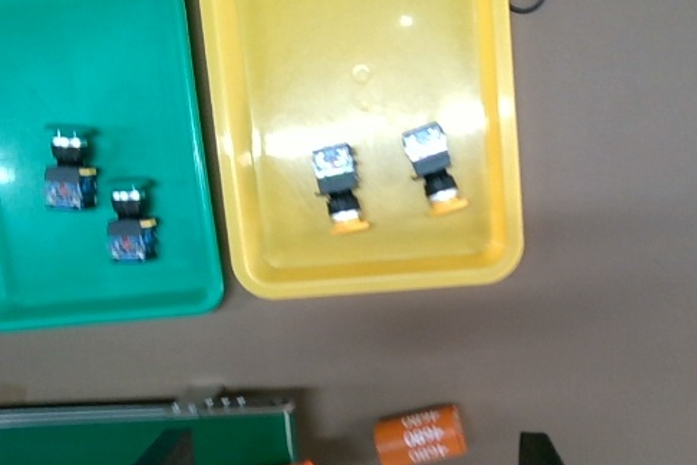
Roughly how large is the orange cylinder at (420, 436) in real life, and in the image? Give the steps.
Physical size ≈ 8.3 cm
Edges: (375, 446), (461, 428)
Size in pixels = √((461 − 375)² + (446 − 428)²) = 88 px
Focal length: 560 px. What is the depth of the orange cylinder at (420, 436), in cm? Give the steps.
Distance = focal length × physical size ÷ size in pixels = 560 × 8.3 ÷ 88 = 52.8 cm
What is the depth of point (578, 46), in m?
0.49
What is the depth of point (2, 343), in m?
0.56
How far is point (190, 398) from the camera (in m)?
0.53
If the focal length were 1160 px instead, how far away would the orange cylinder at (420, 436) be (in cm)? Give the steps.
Distance = focal length × physical size ÷ size in pixels = 1160 × 8.3 ÷ 88 = 109.4 cm
